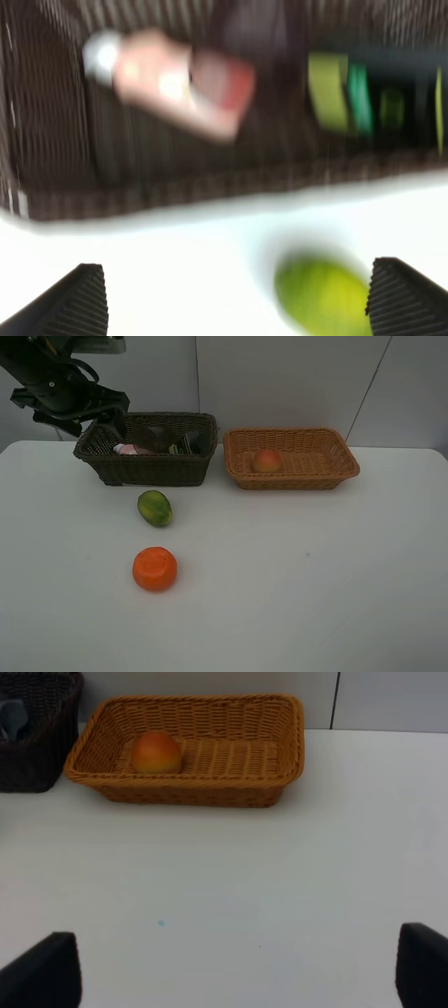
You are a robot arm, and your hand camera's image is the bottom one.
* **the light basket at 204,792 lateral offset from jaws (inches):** left: 0.7
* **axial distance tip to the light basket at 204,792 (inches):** 16.6
